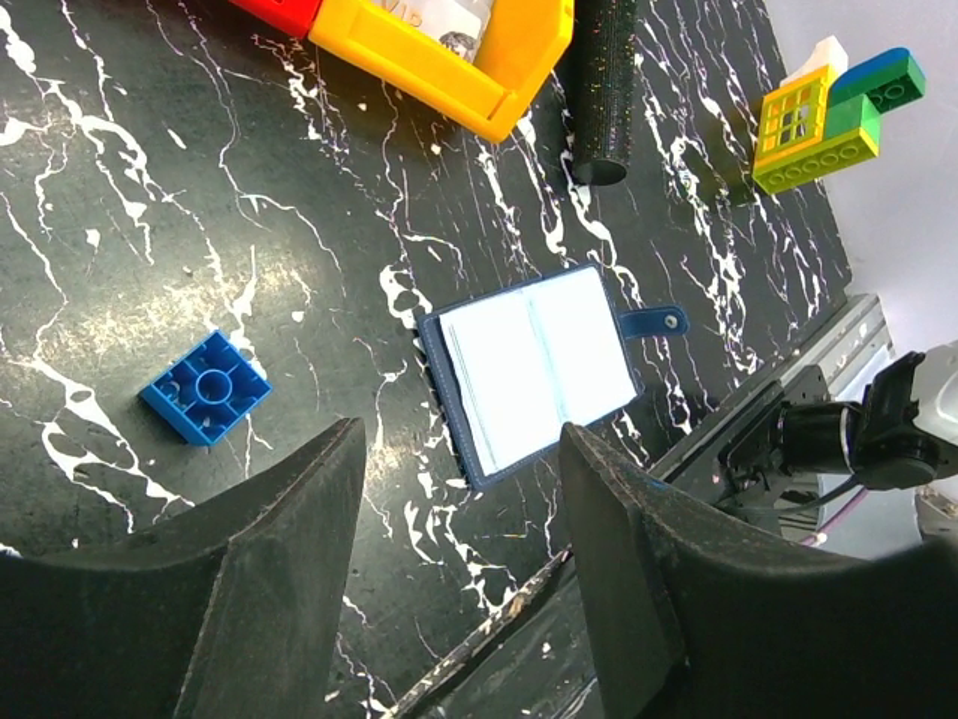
The sideways correction needed to align the end effector with the blue block at 211,388 is 0.10 metres to the left.
The forward offset of the blue block at 211,388 from the gripper's fingertips along the gripper's pointing direction is 0.06 metres.
